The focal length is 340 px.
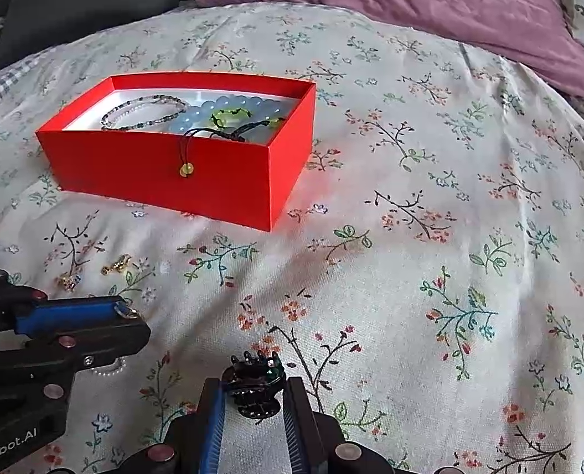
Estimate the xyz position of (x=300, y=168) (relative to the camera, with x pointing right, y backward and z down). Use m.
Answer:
(0.006, -0.226, -0.046)

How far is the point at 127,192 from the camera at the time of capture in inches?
8.08

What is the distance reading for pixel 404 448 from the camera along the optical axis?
0.364ft

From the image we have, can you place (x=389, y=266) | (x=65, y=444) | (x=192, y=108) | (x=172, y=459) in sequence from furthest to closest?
(x=192, y=108) > (x=389, y=266) > (x=65, y=444) > (x=172, y=459)

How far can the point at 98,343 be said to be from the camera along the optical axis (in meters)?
0.12

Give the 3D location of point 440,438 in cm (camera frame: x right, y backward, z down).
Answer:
(6.5, -11.3, 7.9)

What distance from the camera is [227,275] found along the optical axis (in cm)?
16.8

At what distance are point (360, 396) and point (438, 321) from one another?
0.05m

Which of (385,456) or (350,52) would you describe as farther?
(350,52)

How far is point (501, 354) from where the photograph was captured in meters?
0.14

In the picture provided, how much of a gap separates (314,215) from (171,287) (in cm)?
9.0

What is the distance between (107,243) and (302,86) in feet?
0.53

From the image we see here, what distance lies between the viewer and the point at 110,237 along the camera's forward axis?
18.7 centimetres

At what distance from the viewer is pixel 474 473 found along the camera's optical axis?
0.325 ft

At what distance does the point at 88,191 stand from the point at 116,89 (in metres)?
0.10

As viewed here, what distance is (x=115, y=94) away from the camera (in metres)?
0.25

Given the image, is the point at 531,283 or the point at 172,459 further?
the point at 531,283

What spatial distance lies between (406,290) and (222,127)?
144 millimetres

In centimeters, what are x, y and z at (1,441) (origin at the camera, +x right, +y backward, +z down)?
(-7.5, -5.2, 4.9)

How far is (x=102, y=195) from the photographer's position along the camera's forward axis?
21.6 centimetres

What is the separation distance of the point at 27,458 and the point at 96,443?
40mm

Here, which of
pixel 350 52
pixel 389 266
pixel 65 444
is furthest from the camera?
pixel 350 52
